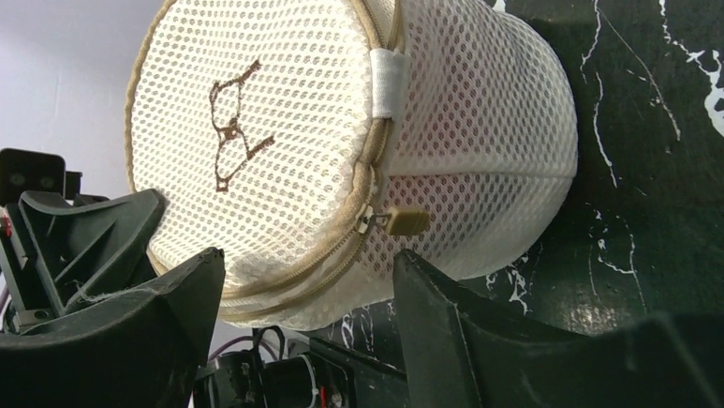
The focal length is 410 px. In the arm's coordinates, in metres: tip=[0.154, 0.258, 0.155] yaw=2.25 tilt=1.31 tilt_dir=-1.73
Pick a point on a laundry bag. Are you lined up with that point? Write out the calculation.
Laundry bag: pixel (350, 108)
Where the gripper would land if lowered straight down: (306, 258)
Offset right in the image: about 0.016 m
Offset up in the image: about 0.053 m
Image right, in the arm's axes = (cos(yaw), sin(yaw)) = (cos(2.25), sin(2.25)) = (-0.628, 0.778)
Image up, in the arm's axes = (-sin(yaw), cos(yaw)) = (-0.778, -0.628)
Move = offset right * image right + offset up * image up = 0.016 * (-0.628, 0.778) + 0.053 * (-0.778, -0.628) = (-0.051, -0.021) m
Goal = tip + move = (0.154, 0.258) + (-0.051, -0.021) = (0.103, 0.237) m
Length of the move = sqrt((-0.051)^2 + (-0.021)^2) = 0.055 m
Lined up (within 0.02 m)? 0.055 >= 0.02, so no
